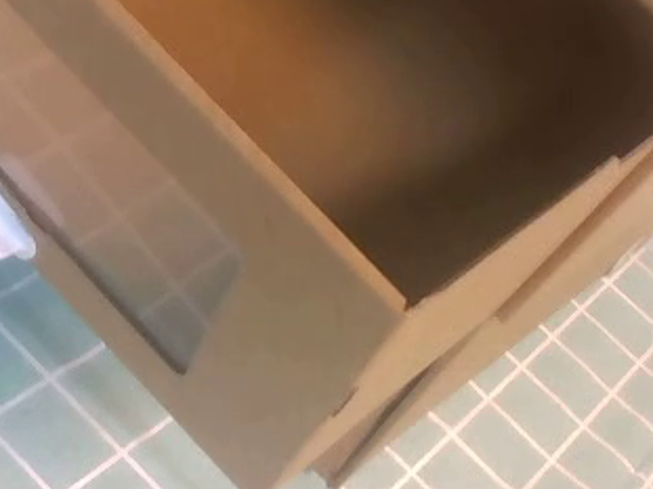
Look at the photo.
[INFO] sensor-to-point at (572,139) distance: 60 centimetres.
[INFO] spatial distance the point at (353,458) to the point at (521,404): 15 centimetres.
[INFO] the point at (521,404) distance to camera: 69 centimetres.
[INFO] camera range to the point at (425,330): 36 centimetres.
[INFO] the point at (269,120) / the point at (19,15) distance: 17 centimetres.
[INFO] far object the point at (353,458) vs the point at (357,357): The point at (353,458).
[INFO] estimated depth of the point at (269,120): 54 centimetres.
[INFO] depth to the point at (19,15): 39 centimetres.
